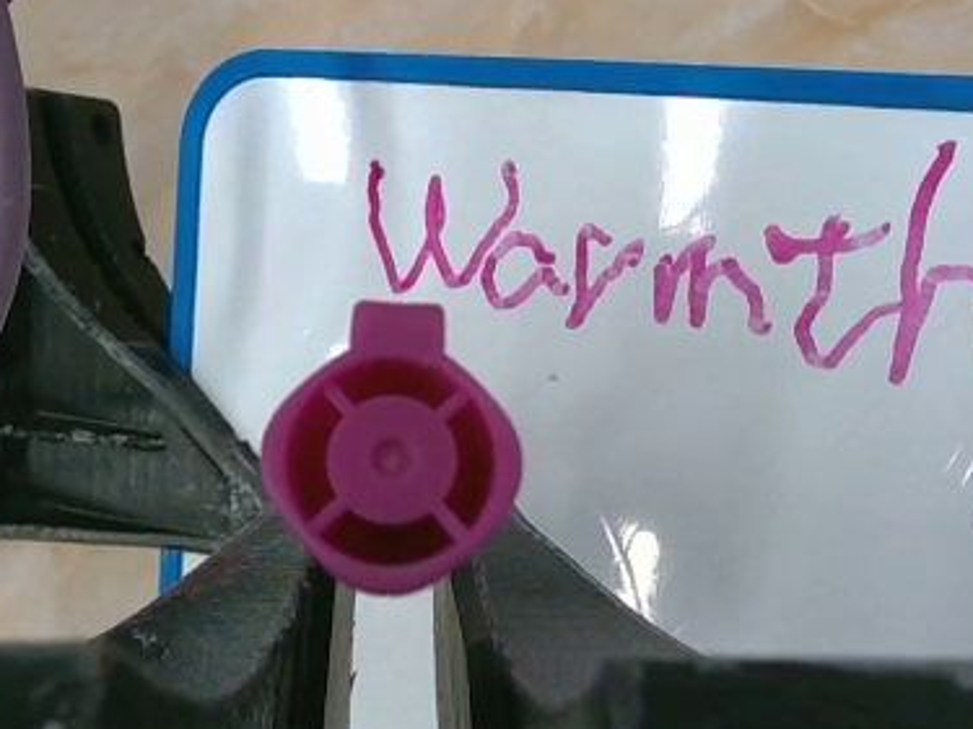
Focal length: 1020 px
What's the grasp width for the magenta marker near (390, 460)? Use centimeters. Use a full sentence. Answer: For the magenta marker near (390, 460), the width is 1.7 cm.
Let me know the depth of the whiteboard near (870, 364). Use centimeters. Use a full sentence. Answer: From the viewpoint of this photo, the whiteboard near (870, 364) is 17.1 cm away.
